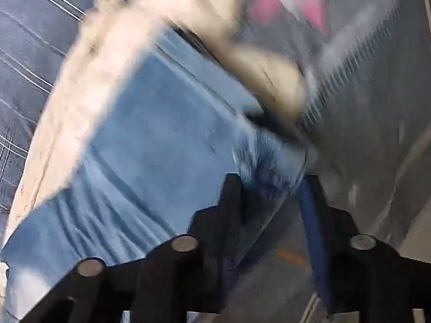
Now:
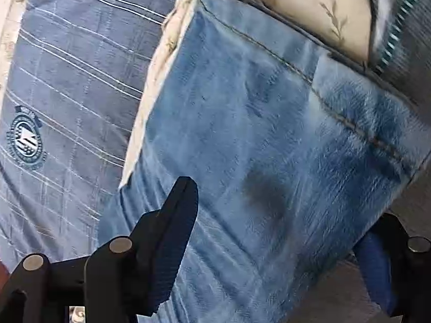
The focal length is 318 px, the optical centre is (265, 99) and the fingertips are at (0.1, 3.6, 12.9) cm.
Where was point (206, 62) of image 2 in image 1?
[154, 97]
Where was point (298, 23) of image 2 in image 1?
[240, 77]
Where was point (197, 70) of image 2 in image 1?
[146, 102]
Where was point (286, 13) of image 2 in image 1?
[230, 65]
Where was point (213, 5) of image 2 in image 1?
[168, 47]
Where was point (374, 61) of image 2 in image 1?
[296, 117]
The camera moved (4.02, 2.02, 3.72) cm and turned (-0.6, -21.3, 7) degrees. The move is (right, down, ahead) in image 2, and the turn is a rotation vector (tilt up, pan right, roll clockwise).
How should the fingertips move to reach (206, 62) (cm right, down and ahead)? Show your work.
Match in image 1: (154, 97)
Lens distortion: small
Without the rotation = (154, 97) rotated by (0.6, 21.3, -7) degrees = (276, 100)
Shift in x = 276 - 206 = 70 px
Pixels from centre = 276 - 265 = 11 px
Depth = (focal length * move right - pixels from centre * move ahead) / shift = (318 * 4.02 - 11 * 3.72) / 70 = (1278.36 - 40.92) / 70 = 1237.44 / 70 = 17.7 cm
Right of the camera = (x - centre x) * depth / focal length = (206 - 265) * 17.7 / 318 = -3.3 cm
Down from the camera = (y - centre y) * depth / focal length = (62 - 99) * 17.7 / 318 = -2.1 cm
From the fingertips = (right, down, depth) - fingertips = (-3.3, -2.1, 17.7) - (0.1, 3.6, 12.9) = (-3.4, -5.7, 4.8) cm
If I closed now, would that point be between the fingertips? no
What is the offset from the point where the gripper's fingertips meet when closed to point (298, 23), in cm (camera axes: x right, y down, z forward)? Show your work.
Match in image 1: (240, 77)
Lens distortion: small
Without the rotation = (240, 77) rotated by (0.6, 21.3, -7) degrees = (358, 69)
Shift in x = 358 - 298 = 60 px
Pixels from centre = 358 - 265 = 93 px
Depth = (focal length * move right - pixels from centre * move ahead) / shift = (318 * 4.02 - 93 * 3.72) / 60 = (1278.36 - 345.96) / 60 = 932.4 / 60 = 15.5 cm
Right of the camera = (x - centre x) * depth / focal length = (298 - 265) * 15.5 / 318 = 1.6 cm
Down from the camera = (y - centre y) * depth / focal length = (23 - 99) * 15.5 / 318 = -3.7 cm
From the fingertips = (right, down, depth) - fingertips = (1.6, -3.7, 15.5) - (0.1, 3.6, 12.9) = (1.5, -7.3, 2.6) cm
If I closed now, would that point be between the fingertips? no
